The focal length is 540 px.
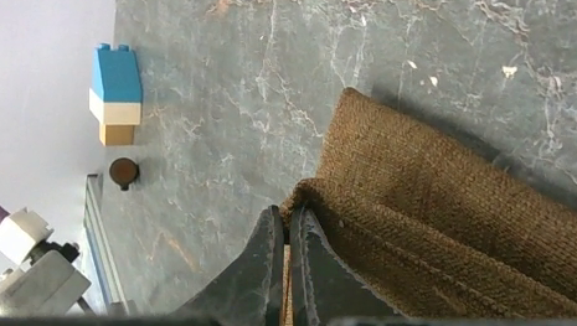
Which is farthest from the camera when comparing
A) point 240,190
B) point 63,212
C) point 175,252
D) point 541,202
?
point 63,212

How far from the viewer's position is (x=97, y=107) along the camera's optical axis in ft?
1.520

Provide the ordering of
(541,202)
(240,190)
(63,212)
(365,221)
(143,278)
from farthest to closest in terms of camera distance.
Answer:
(63,212) → (143,278) → (240,190) → (365,221) → (541,202)

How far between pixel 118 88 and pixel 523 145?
1.232 feet

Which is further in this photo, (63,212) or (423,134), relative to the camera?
(63,212)

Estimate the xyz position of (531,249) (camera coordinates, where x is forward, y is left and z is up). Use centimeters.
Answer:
(12.2, -5.6, -2.0)

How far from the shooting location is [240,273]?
98 millimetres

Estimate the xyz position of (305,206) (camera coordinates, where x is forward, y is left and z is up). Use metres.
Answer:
(0.151, -0.005, -0.012)

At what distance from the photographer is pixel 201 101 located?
1.073 ft

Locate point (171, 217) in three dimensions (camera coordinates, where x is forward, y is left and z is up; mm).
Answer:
(387, 84, -39)

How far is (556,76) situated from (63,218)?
70.2 centimetres

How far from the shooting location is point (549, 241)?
0.390 feet

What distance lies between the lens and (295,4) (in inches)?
8.80

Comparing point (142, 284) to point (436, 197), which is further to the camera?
point (142, 284)

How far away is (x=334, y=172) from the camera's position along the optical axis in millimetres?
182

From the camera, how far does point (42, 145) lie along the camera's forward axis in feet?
2.126

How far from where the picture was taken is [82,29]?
590mm

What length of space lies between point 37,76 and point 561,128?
0.595 metres

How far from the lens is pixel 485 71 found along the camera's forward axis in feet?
0.458

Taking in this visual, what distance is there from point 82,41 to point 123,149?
0.528 ft

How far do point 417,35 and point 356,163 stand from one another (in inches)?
1.72

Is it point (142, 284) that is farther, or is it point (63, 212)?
point (63, 212)

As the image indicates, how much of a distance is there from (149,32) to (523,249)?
36.1 centimetres
